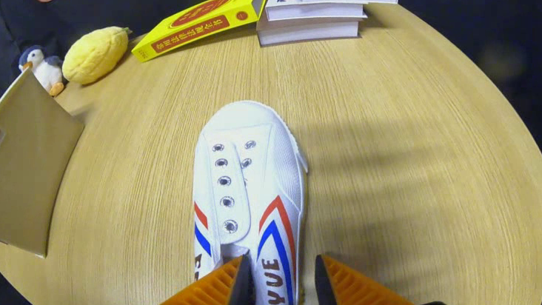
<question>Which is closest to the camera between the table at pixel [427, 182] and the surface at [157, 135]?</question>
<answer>table at pixel [427, 182]</answer>
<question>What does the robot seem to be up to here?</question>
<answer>Reaching for or handling a shoe</answer>
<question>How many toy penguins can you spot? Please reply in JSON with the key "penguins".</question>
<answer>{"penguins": 1}</answer>
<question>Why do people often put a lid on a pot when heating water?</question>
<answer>A lid keeps the heat in, so the water boils faster.</answer>
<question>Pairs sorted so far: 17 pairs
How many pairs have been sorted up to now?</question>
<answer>So far, 17 pairs have been sorted.</answer>
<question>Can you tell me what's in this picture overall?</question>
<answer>A white lace-up style shoe with red and blue stripes lies on a light wooden table, with the orange and black tips of a gripper close to it. Around the far side are a yellow box with red markings, a white stack that looks like books, a bumpy yellow object and a small penguin toy. A brown panel or box stands at the left.</answer>
